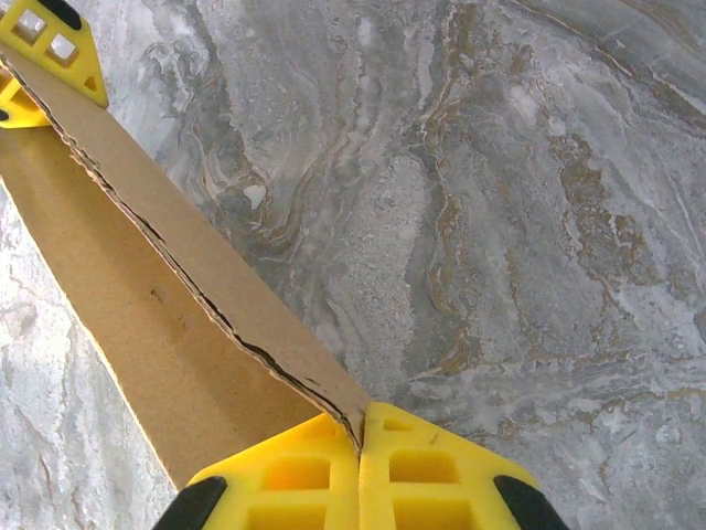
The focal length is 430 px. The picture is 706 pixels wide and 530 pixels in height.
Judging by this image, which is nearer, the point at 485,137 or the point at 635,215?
the point at 635,215

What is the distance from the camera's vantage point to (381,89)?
35.8 centimetres

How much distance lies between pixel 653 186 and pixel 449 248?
0.465ft

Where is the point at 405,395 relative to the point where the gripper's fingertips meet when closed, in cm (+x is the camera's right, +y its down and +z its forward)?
(3.1, 4.7, 17.9)

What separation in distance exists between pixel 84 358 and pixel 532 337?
325mm

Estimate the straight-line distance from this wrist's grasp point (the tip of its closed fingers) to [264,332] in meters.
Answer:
0.03

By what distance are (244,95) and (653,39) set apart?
33.2 centimetres

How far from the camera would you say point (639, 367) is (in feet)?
0.83

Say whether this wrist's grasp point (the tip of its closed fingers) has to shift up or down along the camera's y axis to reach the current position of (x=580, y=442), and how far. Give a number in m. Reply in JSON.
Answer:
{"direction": "down", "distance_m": 0.066}

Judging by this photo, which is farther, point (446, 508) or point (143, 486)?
point (143, 486)

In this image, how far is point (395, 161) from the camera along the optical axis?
0.33 m

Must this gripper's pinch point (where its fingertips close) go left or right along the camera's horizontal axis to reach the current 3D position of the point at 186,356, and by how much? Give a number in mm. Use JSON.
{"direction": "left", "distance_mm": 51}

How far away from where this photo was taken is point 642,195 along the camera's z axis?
0.29 meters

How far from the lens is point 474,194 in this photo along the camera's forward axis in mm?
310

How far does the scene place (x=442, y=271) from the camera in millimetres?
295

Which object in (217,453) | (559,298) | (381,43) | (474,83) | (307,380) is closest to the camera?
(307,380)

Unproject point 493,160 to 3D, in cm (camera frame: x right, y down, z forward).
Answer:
(10.2, -7.7, 31.6)

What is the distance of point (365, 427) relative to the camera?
8.0 centimetres

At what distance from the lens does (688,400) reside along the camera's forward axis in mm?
242

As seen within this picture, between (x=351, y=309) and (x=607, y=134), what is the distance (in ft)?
0.73

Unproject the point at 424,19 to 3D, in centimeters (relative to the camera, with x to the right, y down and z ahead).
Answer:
(6.1, -21.6, 37.5)

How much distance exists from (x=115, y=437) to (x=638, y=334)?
1.154ft

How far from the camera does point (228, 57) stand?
40.5 cm

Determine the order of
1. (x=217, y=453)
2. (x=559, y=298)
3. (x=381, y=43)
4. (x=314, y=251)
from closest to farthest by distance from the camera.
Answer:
(x=217, y=453), (x=559, y=298), (x=314, y=251), (x=381, y=43)

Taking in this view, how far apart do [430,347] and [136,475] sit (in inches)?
8.52

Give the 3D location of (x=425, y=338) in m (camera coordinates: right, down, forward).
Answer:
(0.046, 0.048, 0.283)

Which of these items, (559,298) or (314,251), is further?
(314,251)
